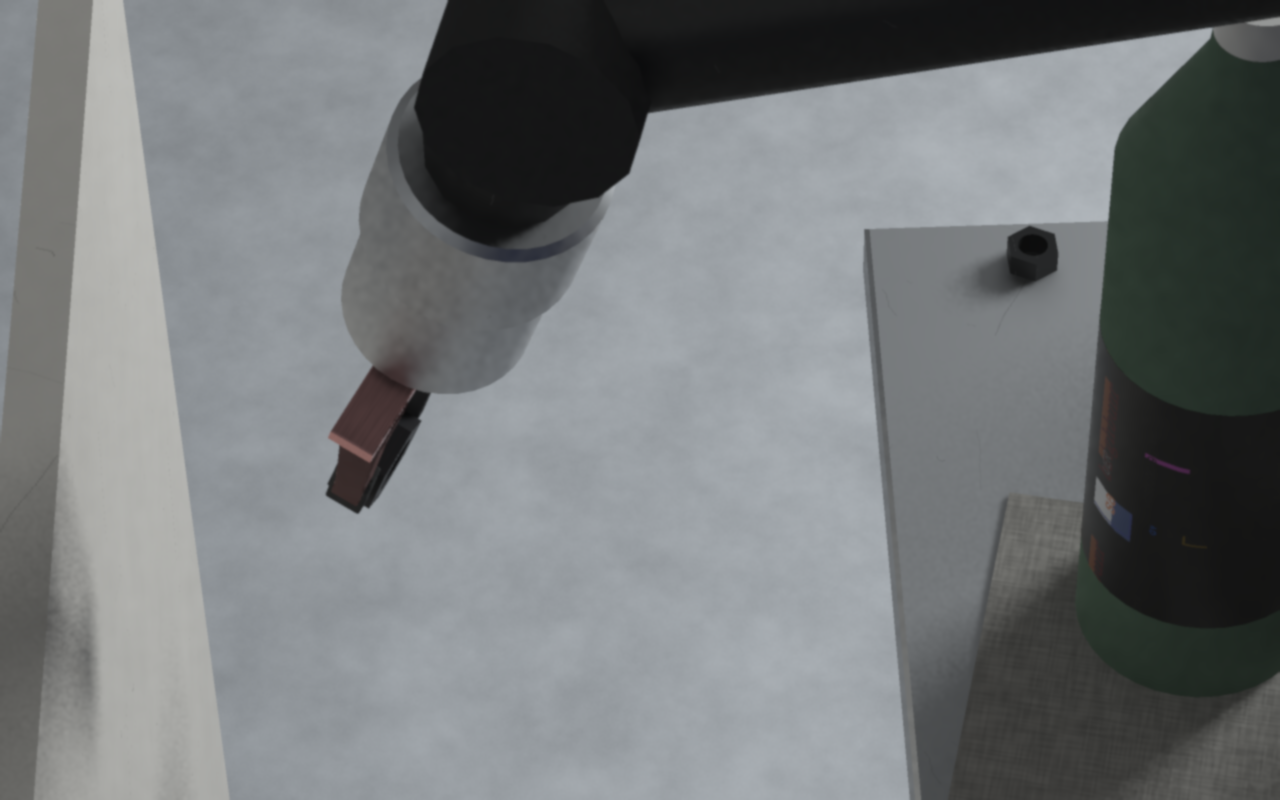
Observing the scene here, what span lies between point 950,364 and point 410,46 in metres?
1.49

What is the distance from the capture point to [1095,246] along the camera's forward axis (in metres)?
1.85

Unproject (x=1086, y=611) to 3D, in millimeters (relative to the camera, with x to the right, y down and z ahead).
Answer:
(166, 79, 1697)

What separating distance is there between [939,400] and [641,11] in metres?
0.51

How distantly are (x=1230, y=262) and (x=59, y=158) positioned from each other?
0.41 meters

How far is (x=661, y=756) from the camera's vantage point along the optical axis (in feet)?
9.22

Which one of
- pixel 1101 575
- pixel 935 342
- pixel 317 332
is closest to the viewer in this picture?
pixel 1101 575

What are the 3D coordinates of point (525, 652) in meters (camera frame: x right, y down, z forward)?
(-0.072, 0.159, 2.866)

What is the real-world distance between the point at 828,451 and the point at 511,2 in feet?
5.52

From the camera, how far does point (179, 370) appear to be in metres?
3.03

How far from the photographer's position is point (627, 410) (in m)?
3.00

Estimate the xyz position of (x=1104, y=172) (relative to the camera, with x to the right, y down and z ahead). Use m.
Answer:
(0.321, -0.157, 3.147)

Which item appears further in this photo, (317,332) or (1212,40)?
(317,332)

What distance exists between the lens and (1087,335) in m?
1.81

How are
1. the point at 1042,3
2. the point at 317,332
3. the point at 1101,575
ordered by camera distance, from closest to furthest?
1. the point at 1042,3
2. the point at 1101,575
3. the point at 317,332

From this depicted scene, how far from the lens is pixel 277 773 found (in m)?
2.81

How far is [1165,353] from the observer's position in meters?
1.56

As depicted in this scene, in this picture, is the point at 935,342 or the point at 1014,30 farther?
the point at 935,342

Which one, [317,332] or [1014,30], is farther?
[317,332]

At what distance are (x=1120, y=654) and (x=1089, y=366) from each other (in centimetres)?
15.8

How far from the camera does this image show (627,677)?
2.85 meters

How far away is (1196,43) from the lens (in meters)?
3.23

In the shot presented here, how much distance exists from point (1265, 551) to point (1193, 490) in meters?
0.05
